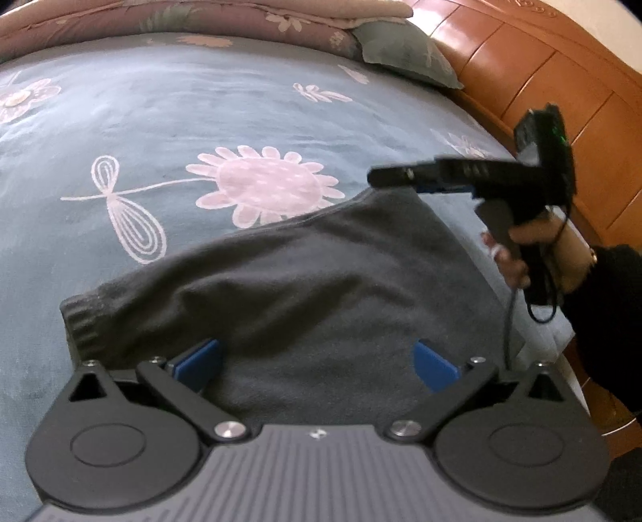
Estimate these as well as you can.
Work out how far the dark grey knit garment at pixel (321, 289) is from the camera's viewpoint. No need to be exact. Around 18 centimeters.
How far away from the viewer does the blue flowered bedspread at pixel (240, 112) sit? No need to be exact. The camera is 34 centimeters from the blue flowered bedspread at pixel (240, 112).
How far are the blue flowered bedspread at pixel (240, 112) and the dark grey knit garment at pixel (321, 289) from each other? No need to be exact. About 28 centimeters.
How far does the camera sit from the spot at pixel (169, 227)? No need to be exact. That's 20 centimeters.
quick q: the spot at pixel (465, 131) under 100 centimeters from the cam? yes
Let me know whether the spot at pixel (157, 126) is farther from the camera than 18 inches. no
